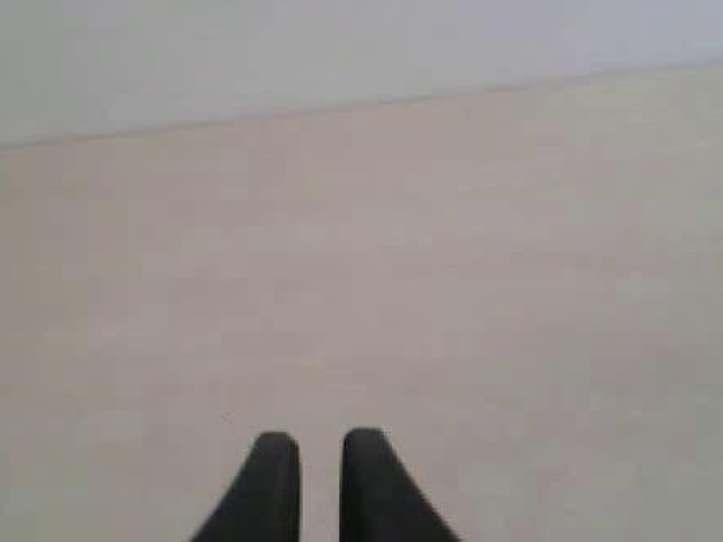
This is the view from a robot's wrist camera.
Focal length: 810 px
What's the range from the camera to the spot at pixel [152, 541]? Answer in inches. 13.8 inches
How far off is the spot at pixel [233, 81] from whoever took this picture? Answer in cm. 66.9 centimetres
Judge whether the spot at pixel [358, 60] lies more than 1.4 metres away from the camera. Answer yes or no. No
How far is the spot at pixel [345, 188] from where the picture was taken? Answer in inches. 22.8 inches
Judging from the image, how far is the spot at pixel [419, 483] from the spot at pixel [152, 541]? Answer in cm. 11.9 centimetres
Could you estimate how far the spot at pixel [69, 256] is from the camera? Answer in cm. 55.0 centimetres
